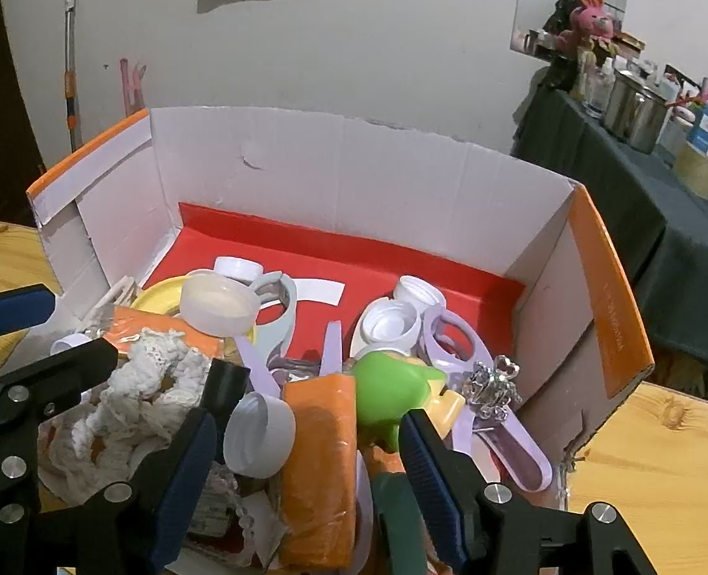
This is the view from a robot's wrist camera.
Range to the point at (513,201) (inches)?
I'd say 8.3 in.

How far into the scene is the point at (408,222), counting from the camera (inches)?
Around 9.5 in.

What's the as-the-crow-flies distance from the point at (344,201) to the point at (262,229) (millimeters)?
66 mm or so.

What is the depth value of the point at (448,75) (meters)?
0.882 m or so.

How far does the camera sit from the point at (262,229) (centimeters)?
Around 26.6 cm.

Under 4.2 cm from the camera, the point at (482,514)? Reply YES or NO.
NO

